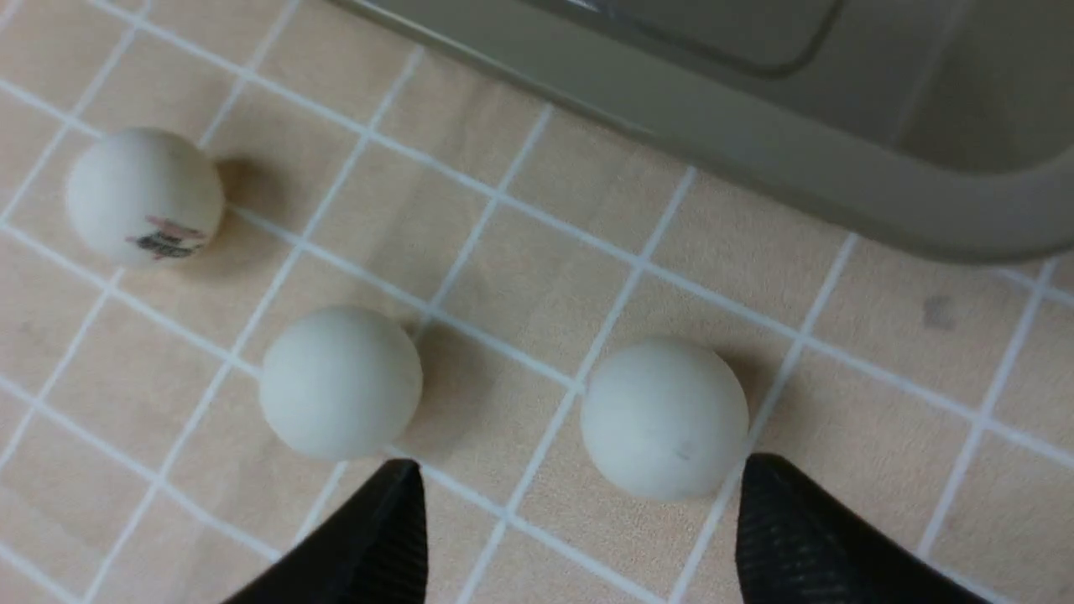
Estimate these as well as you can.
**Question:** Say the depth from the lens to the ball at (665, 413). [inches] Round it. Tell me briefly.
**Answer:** The camera is separated from the ball at (665, 413) by 7in.

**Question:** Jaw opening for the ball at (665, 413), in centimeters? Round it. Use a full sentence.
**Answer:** From the image, the width of the ball at (665, 413) is estimated at 4cm.

